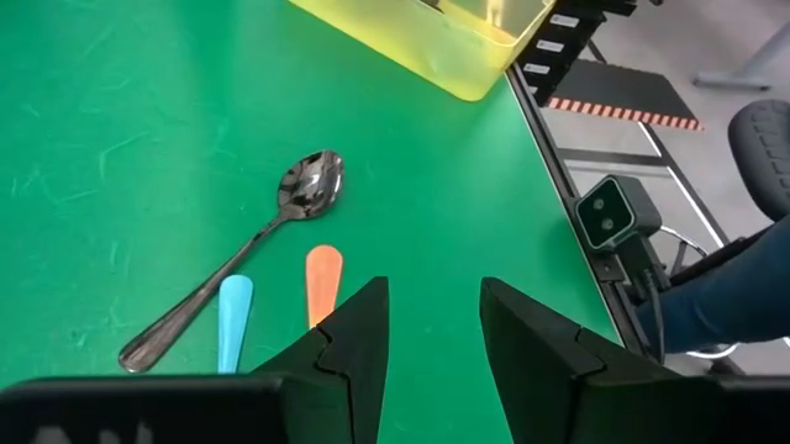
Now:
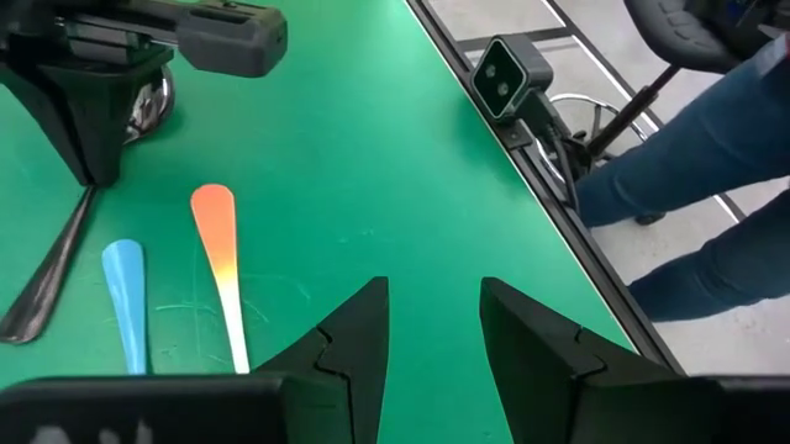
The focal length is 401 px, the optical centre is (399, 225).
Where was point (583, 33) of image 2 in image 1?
[678, 166]
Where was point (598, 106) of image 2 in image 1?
[683, 243]
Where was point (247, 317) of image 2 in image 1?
hidden
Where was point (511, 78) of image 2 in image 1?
[618, 216]
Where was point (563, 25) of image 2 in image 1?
[659, 154]
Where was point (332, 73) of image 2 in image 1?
[449, 171]
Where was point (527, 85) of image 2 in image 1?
[633, 228]
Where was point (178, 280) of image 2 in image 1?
[279, 325]
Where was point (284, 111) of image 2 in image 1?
[401, 195]
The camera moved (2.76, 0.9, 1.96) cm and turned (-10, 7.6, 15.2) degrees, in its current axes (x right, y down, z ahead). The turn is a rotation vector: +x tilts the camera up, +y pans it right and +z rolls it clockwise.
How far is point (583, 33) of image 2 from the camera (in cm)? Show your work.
Same point in image 1: (678, 166)
Lens distortion: small
With the camera's turn undone = (678, 166) rotated by (10, -7.6, -15.2) degrees = (586, 36)
Parallax in x = 586 − 583 = 3 px, too small to triangulate
Estimated depth ≈ 197.8 cm
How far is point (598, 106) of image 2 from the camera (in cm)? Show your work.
Same point in image 1: (683, 243)
Lens distortion: small
With the camera's turn undone = (683, 243) rotated by (10, -7.6, -15.2) degrees = (602, 110)
Parallax in x = 602 − 598 = 4 px, too small to triangulate
Estimated depth ≈ 152.2 cm
